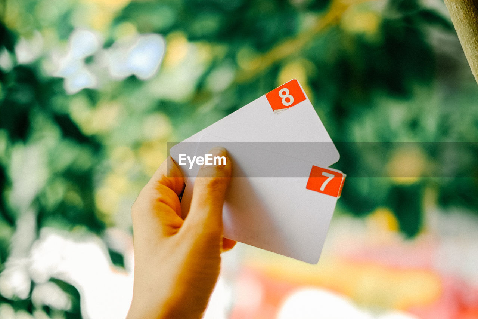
Range to the orange label at pixel (286, 95)? Use inches. Number only. Answer: 8.2
4 inches: is the white card at pixel (273, 127) farther than that from the camera? Write 1 for yes and 0 for no. Answer: 1
What's the camera's distance to the spot at pixel (139, 47)? Use inches. Number only. Answer: 10.6
Report the depth value at the spot at pixel (106, 254). Use inches. Number only. Answer: 10.8
